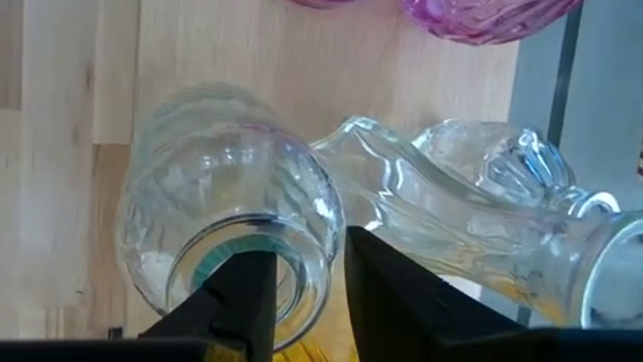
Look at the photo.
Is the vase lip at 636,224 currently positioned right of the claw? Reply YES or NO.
YES

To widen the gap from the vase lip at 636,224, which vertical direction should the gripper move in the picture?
down

